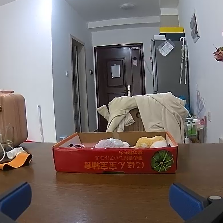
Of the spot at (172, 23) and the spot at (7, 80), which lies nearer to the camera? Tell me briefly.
The spot at (7, 80), I think.
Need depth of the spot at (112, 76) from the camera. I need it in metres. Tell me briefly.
Estimated at 5.12m.
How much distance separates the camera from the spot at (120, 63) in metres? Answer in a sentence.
It's 5.04m away.
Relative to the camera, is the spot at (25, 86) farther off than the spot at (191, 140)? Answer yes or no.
yes
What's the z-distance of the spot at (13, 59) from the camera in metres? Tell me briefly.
About 3.12m.
